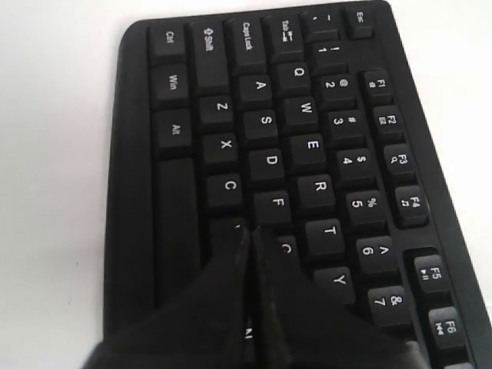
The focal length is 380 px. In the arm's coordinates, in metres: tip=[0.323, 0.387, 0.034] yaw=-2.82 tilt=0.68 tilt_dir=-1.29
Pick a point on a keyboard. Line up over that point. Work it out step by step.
Keyboard: pixel (277, 118)
Going straight down, the gripper lands at: (245, 279)
Gap right in the picture ≈ 0.014 m
Gap up in the picture ≈ 0.070 m
Picture right, in the arm's axes = (cos(yaw), sin(yaw)) = (cos(-2.82), sin(-2.82)) = (-0.949, -0.316)
Picture up, in the arm's axes = (-sin(yaw), cos(yaw)) = (0.316, -0.949)
Move = gap right · picture right + gap up · picture up = 0.014 · (-0.949, -0.316) + 0.070 · (0.316, -0.949) = (0.009, -0.071) m
Goal = tip + move = (0.323, 0.387) + (0.009, -0.071) = (0.332, 0.316) m
Length of the move = √(0.009² + (-0.071)²) = 0.072 m
Lined up before moving (within 0.02 m)? 0.072 ≥ 0.02, so no
